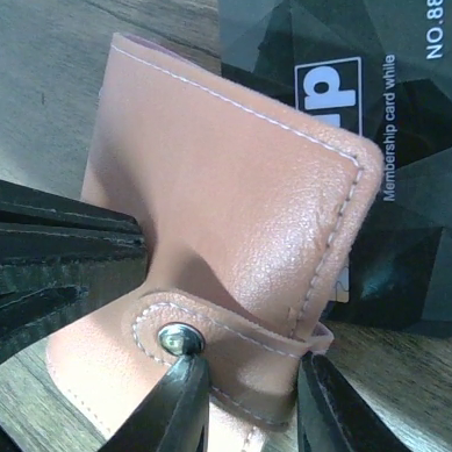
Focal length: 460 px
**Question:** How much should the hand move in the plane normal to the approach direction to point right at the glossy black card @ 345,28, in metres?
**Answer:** right 0.019 / up 0.067

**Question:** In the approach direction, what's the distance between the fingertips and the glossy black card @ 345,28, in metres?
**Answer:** 0.029

